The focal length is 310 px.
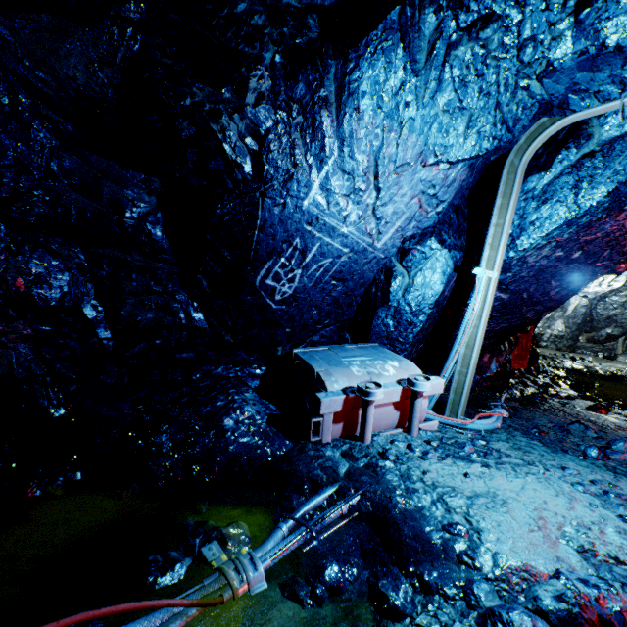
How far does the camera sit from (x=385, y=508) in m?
2.34

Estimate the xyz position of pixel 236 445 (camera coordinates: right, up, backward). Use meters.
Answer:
(-0.69, -1.19, -2.83)

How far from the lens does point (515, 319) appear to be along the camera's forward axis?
504 cm

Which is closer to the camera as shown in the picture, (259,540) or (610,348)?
(259,540)

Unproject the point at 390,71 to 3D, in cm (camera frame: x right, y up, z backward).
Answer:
(71, 223, -288)

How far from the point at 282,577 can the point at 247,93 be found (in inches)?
141

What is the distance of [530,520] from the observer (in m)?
2.30

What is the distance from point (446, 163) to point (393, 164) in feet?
2.14

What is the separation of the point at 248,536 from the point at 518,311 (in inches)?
191

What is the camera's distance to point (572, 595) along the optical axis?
1.64 meters

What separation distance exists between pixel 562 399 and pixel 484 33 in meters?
6.58

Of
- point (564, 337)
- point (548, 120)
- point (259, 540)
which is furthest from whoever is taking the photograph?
point (564, 337)

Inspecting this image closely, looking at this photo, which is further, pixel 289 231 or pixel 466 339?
pixel 466 339

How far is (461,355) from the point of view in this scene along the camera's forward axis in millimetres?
4016

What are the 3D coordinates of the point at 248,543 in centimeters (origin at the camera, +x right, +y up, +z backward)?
(-40, -142, -194)

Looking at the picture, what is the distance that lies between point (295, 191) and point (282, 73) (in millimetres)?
1020

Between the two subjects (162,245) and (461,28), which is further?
(162,245)

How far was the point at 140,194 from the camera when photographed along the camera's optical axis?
378 centimetres

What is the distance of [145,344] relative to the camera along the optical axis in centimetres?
389

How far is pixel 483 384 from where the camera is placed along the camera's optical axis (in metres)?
5.94

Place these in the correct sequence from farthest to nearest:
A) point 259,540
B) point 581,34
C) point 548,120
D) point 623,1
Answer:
point 548,120
point 581,34
point 623,1
point 259,540

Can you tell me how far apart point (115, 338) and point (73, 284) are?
2.50 feet

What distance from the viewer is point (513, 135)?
346 cm
